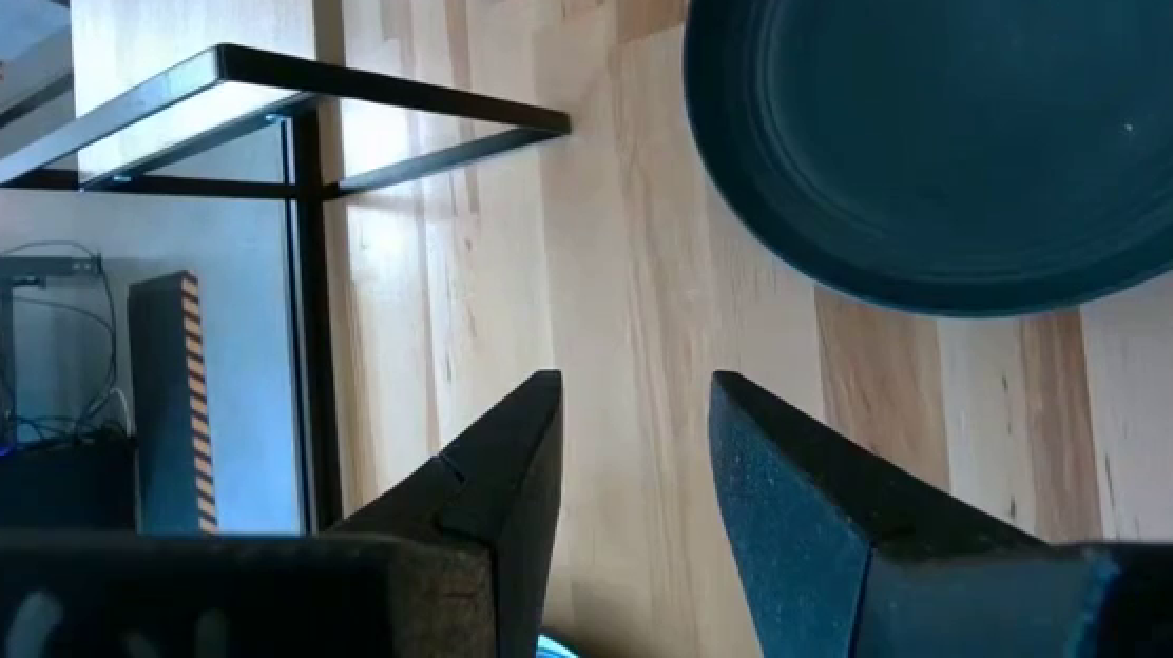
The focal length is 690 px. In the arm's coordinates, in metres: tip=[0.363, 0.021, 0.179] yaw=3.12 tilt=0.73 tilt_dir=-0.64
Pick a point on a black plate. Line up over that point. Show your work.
Black plate: pixel (979, 89)
Going straight down, the gripper lands at: (899, 351)
Gap right in the picture ~ 0.031 m
Gap up in the picture ~ 0.093 m
Picture right, in the arm's axes = (cos(yaw), sin(yaw)) = (cos(3.12), sin(3.12)) = (-1.000, 0.022)
Picture up, in the arm's axes = (-sin(yaw), cos(yaw)) = (-0.022, -1.000)
Move = gap right * picture right + gap up * picture up = 0.031 * (-1.000, 0.022) + 0.093 * (-0.022, -1.000) = (-0.033, -0.092) m
Goal = tip + move = (0.363, 0.021) + (-0.033, -0.092) = (0.330, -0.071) m
Length of the move = sqrt((-0.033)**2 + (-0.092)**2) = 0.098 m
Lined up to begin with (within 0.02 m)? 0.098 >= 0.02, so no
